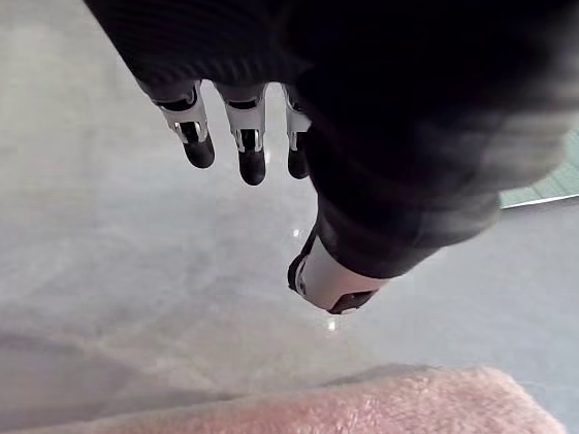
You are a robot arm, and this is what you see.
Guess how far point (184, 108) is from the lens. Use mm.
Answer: 127
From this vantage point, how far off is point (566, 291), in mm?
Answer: 220
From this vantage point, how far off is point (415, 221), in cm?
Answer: 6.6
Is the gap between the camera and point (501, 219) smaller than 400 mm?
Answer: yes
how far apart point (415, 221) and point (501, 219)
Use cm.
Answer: 22.9
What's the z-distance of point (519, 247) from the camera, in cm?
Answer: 23.3
